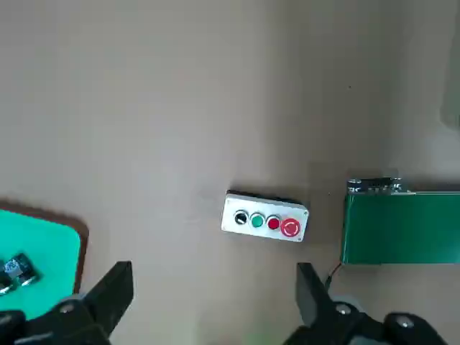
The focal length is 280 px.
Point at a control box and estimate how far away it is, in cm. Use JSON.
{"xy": [249, 215], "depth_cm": 56.4}
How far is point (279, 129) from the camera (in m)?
0.598
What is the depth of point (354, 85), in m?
0.579
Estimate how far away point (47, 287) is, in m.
0.664
